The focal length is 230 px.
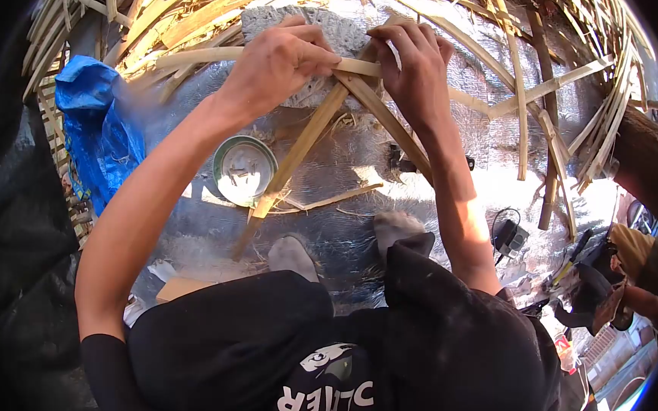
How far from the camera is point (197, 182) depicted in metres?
0.444

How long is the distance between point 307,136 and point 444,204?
8.31 inches

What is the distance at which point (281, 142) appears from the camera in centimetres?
40.1

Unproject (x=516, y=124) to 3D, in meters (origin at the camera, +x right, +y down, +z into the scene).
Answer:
(0.384, -0.169, 0.343)

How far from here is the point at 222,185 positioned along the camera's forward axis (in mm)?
429

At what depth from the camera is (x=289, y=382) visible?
0.187 m

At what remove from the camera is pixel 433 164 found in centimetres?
27.7

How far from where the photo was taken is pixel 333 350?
0.780ft

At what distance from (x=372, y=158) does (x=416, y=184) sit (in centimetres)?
9.6

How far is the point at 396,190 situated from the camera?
416 millimetres

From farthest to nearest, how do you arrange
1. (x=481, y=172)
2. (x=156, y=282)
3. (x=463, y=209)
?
(x=156, y=282), (x=481, y=172), (x=463, y=209)

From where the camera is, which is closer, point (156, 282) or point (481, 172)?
point (481, 172)

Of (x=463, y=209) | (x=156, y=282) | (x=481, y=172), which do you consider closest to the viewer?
(x=463, y=209)

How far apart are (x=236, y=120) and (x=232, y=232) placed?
33.9cm

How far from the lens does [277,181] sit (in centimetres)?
33.8

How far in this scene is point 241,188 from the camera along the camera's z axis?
0.432 m

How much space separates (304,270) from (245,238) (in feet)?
0.458

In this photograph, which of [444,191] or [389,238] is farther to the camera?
[389,238]

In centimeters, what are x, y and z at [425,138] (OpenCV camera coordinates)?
(11.6, -8.1, 25.7)

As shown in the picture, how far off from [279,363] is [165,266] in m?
0.540

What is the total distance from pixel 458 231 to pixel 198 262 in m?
0.570

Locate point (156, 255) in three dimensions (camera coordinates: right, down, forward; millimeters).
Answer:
(-501, 143, 532)
